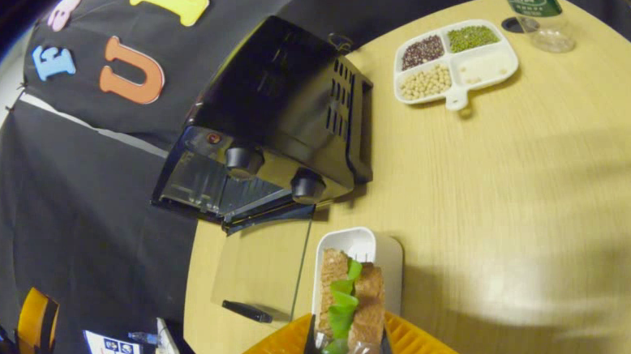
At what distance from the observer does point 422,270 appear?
0.19 m

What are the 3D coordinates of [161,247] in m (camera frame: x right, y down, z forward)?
(-0.756, 0.351, 1.059)

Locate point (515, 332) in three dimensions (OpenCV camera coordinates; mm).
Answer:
(136, 116, 106)

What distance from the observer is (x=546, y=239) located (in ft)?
0.41

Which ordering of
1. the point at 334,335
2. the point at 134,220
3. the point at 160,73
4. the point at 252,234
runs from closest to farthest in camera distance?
the point at 334,335, the point at 252,234, the point at 160,73, the point at 134,220

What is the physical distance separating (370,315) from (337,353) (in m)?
0.02

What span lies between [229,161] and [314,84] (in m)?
0.14

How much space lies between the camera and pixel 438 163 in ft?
0.75

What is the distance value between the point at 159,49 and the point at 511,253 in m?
0.88

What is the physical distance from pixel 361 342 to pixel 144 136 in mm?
1129

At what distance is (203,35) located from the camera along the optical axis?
20.56 inches

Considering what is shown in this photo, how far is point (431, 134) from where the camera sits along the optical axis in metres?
0.25

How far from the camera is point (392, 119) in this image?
1.010ft

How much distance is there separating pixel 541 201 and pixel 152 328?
1.57m

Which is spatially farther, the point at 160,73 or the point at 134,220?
the point at 134,220

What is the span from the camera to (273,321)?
312 millimetres

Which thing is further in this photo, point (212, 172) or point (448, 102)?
point (212, 172)

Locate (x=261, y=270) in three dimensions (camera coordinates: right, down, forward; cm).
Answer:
(-9.0, 16.6, 38.8)

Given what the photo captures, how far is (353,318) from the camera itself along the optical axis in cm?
9.4

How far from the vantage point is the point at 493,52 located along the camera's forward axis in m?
0.21

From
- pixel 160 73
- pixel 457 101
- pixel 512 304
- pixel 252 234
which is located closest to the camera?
pixel 512 304

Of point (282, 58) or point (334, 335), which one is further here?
point (282, 58)

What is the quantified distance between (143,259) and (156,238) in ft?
0.80
